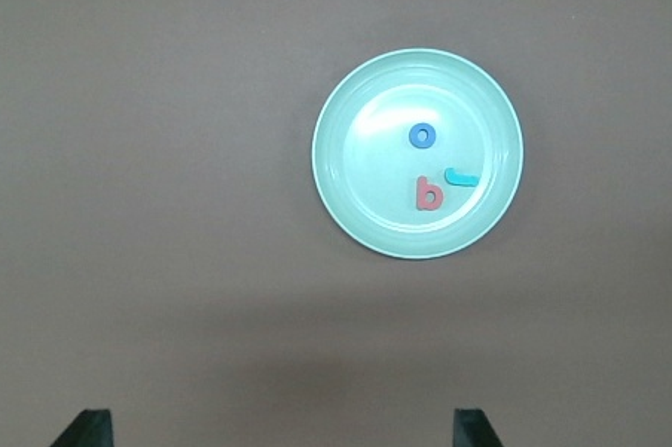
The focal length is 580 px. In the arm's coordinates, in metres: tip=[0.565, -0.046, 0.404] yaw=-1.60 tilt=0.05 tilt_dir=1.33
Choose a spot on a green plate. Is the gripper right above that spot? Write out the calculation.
Green plate: at (417, 137)
Spot straight below the gripper: (332, 234)
Error right in the image ≈ 0.082 m
Error up in the image ≈ 0.094 m
Image right, in the arm's axes = (cos(yaw), sin(yaw)) = (cos(-1.60), sin(-1.60)) = (-0.029, -1.000)
Image up, in the arm's axes = (-sin(yaw), cos(yaw)) = (1.000, -0.029)
Move = error right · image right + error up · image up = 0.082 · (-0.029, -1.000) + 0.094 · (1.000, -0.029) = (0.092, -0.085) m
Goal = tip + move = (0.565, -0.046) + (0.092, -0.085) = (0.657, -0.131) m
Distance to move = √(0.092² + (-0.085)²) = 0.125 m
Lined up (within 0.02 m)? 0.125 ≥ 0.02, so no
